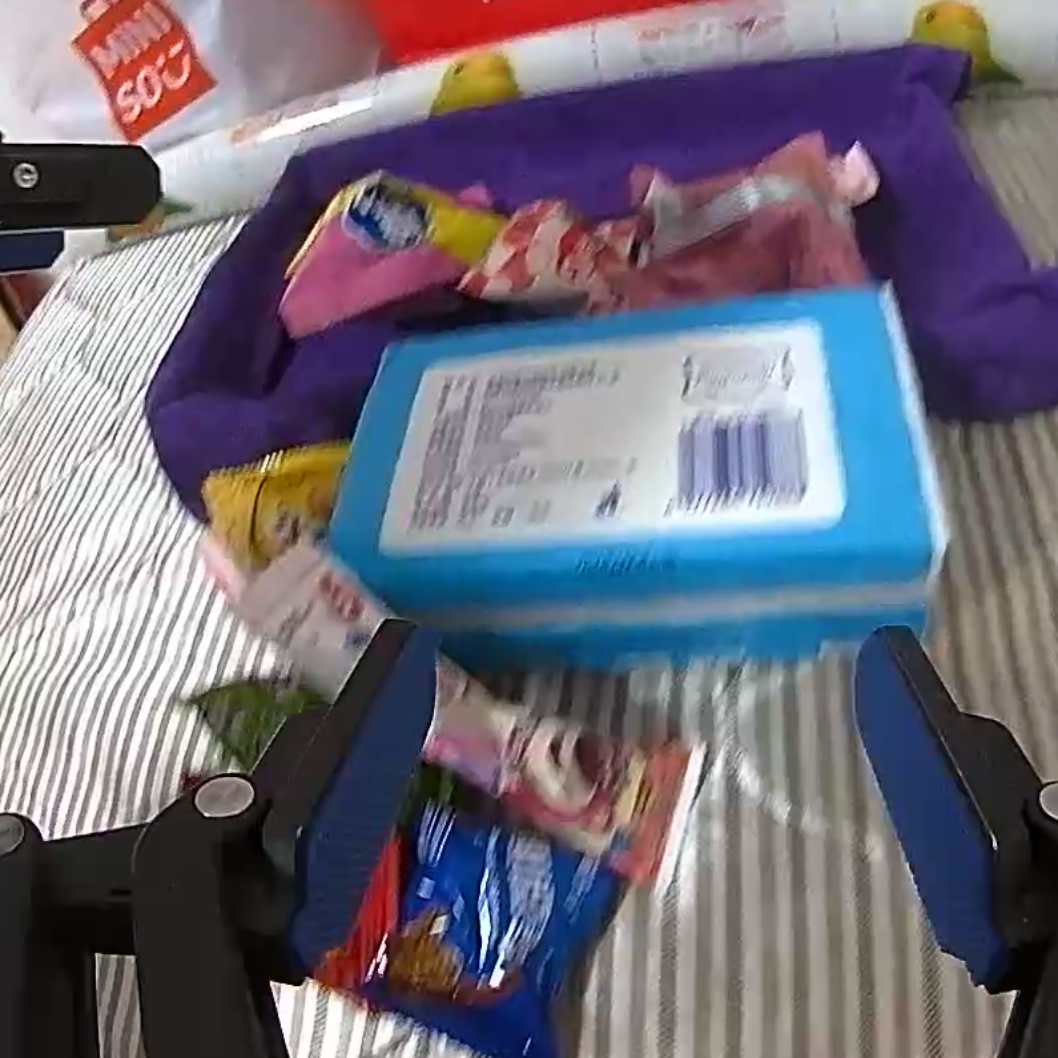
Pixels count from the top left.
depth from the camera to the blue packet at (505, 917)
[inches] 6.6 in
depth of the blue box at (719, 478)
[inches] 7.6 in
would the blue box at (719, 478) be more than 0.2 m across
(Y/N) N
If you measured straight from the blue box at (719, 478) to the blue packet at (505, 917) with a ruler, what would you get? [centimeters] 11.8 cm
